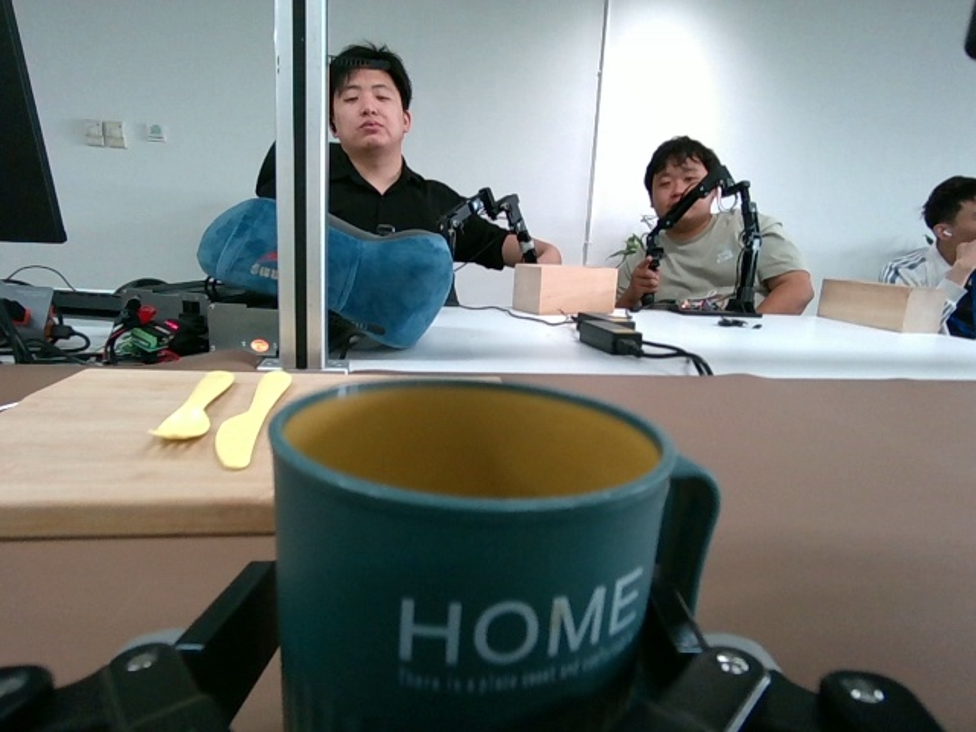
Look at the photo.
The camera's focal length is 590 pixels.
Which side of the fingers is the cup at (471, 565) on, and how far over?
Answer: Roughly 7 mm to the right for the cup at (471, 565).
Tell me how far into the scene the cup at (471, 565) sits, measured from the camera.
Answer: It's 87 mm away.
